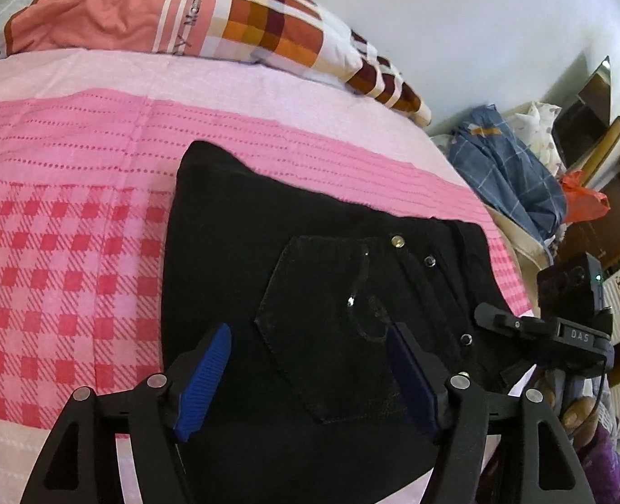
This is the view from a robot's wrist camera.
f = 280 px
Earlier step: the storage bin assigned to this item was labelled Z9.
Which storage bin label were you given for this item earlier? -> The storage bin label was Z9.
What is the direct line distance between the point at <156, 365> and the back pocket near <333, 330> (cm)? Just the number. -> 10.7
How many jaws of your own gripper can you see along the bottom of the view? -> You can see two jaws of your gripper.
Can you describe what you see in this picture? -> A folded black garment with a pocket and metal buttons lies on a bed with a pink patterned sheet, with gripper jaws in front of it and another hand-held device at the right.
Would the point at <433, 424> be farther from the viewpoint than the point at <463, 178>? Return a boolean. -> False
From this vantage point, how far off is the back pocket near <333, 330> (cm)? Just the number. -> 16.4
Please give distance of the point at <236, 95> from the point at <433, 424>. Report lengths in cm. Just the number. -> 36.6
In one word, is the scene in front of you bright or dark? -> Bright
